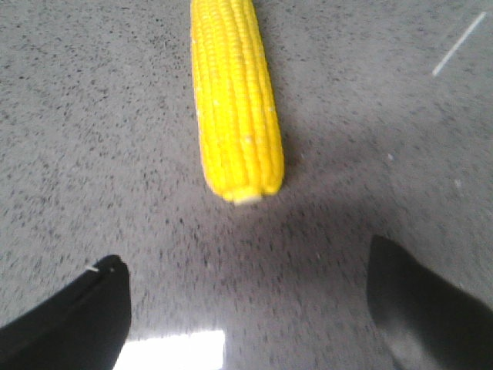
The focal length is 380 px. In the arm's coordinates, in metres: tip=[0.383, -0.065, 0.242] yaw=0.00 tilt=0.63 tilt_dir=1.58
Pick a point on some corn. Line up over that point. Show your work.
Corn: at (236, 116)
Going straight down, the gripper lands at: (255, 280)
Gap right in the picture: about -0.008 m
Gap up in the picture: about 0.091 m
Picture right, in the arm's axes = (cos(yaw), sin(yaw)) = (cos(0.00), sin(0.00)) = (1.000, 0.000)
Picture up, in the arm's axes = (-sin(yaw), cos(yaw)) = (0.000, 1.000)
Move = gap right * picture right + gap up * picture up = -0.008 * (1.000, 0.000) + 0.091 * (0.000, 1.000) = (-0.008, 0.091) m
Target = tip + move = (0.383, -0.065) + (-0.008, 0.091) = (0.375, 0.026) m
Length of the move = sqrt((-0.008)^2 + 0.091^2) = 0.091 m
Already lined up (within 0.02 m)? 0.091 >= 0.02, so no
